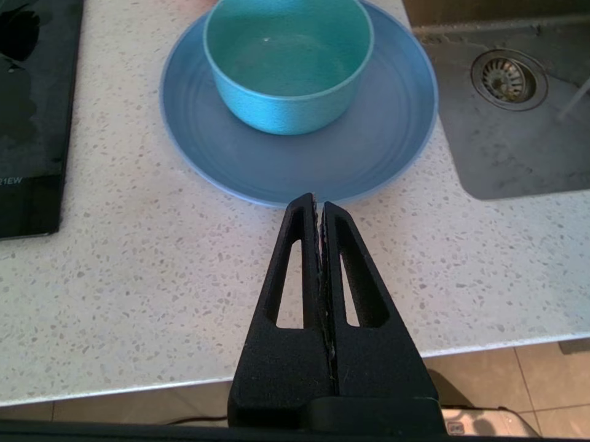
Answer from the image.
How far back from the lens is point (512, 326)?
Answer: Roughly 26.3 cm.
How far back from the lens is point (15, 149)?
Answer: Roughly 28.9 cm.
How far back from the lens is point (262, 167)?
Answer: Roughly 29.1 cm.
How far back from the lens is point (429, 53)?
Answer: Roughly 35.7 cm.
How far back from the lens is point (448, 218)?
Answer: Roughly 30.1 cm.
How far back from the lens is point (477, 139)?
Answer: Roughly 32.7 cm.
